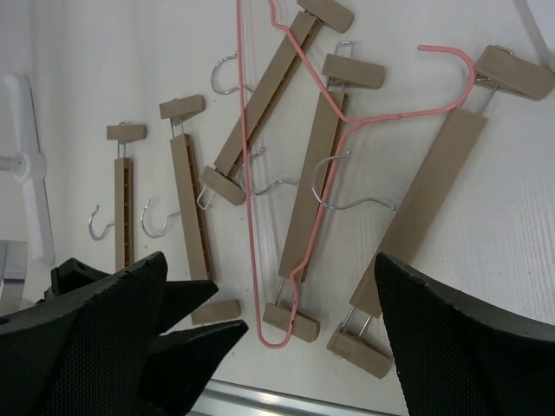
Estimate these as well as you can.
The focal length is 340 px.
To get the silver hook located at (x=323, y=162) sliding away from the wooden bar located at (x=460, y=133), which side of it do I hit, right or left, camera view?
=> right
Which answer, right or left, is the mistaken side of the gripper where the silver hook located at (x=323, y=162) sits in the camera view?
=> left
